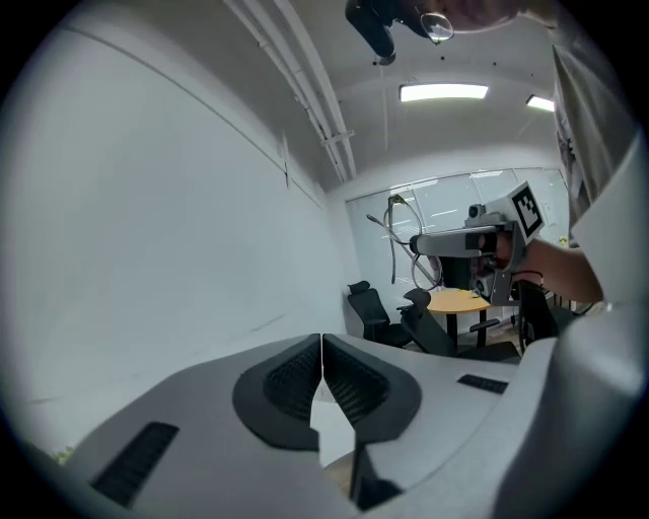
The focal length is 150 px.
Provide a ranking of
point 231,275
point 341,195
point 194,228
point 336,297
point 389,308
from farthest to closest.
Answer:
point 341,195
point 389,308
point 336,297
point 231,275
point 194,228

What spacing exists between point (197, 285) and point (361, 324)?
6.960ft

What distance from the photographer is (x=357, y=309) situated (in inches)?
72.07

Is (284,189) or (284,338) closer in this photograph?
(284,338)

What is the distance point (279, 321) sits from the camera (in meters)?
0.744

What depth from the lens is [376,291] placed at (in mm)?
2049

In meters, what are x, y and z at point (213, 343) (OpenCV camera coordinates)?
(-0.361, 0.276, 0.398)

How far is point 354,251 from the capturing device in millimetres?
2186

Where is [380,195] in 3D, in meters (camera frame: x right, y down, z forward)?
(0.846, -0.954, 2.100)

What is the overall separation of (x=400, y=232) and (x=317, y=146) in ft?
6.812

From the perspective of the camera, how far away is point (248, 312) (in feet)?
1.893

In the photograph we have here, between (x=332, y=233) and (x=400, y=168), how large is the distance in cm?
147.7

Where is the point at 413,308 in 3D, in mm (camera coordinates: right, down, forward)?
(607, 339, 926)

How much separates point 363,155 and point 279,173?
1.847 meters

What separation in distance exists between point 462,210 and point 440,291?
122.2 centimetres

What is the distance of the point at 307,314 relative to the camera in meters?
1.054

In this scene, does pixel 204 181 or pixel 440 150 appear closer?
pixel 204 181

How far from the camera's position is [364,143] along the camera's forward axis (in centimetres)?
217.4

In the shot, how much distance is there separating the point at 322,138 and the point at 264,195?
3.539 ft

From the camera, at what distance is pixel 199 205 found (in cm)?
43.4

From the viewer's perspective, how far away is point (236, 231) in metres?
0.596

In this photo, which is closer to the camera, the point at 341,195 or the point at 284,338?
the point at 284,338

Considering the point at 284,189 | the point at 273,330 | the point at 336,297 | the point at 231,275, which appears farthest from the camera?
the point at 336,297
